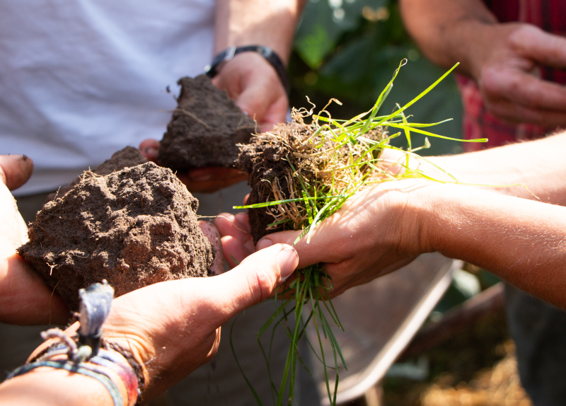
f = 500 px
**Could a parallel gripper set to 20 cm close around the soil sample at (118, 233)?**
Yes

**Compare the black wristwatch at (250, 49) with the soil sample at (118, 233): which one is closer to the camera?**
soil sample

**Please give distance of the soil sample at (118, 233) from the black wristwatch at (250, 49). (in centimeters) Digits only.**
28.3

